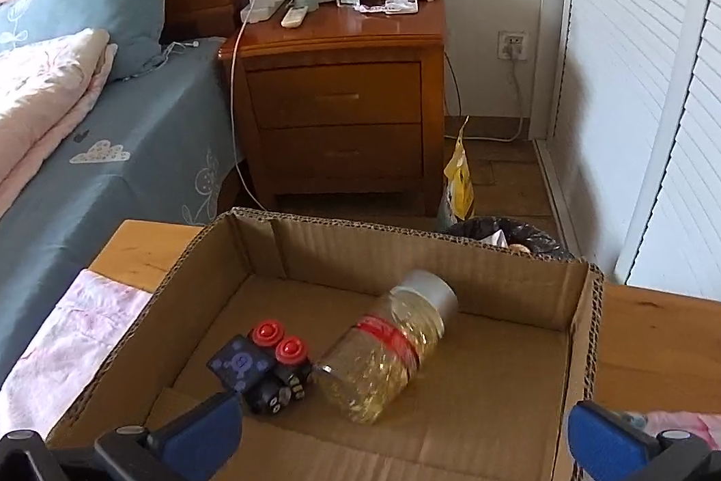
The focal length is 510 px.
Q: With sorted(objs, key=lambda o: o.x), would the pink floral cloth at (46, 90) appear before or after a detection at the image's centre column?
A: Before
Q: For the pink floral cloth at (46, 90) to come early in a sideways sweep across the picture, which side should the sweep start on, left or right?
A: Left
